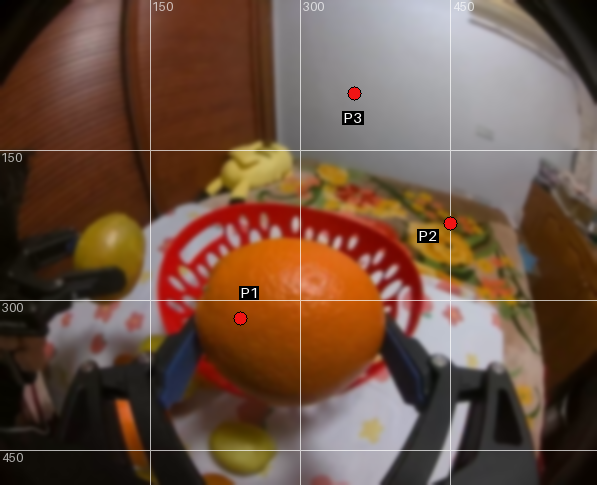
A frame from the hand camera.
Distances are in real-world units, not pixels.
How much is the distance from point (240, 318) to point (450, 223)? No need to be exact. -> As the crow flies, point (240, 318) to point (450, 223) is 1.12 m.
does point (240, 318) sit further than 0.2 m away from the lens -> No.
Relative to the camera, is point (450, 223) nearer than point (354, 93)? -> Yes.
